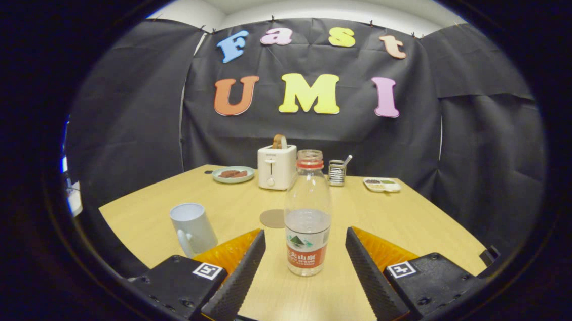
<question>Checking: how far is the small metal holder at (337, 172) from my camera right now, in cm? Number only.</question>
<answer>65.1</answer>
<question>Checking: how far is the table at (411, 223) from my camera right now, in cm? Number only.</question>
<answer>32.6</answer>
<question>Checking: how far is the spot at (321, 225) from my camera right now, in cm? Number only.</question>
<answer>18.0</answer>
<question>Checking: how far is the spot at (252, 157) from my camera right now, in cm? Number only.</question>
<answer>101.6</answer>
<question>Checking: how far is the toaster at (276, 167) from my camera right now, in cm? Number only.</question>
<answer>62.7</answer>
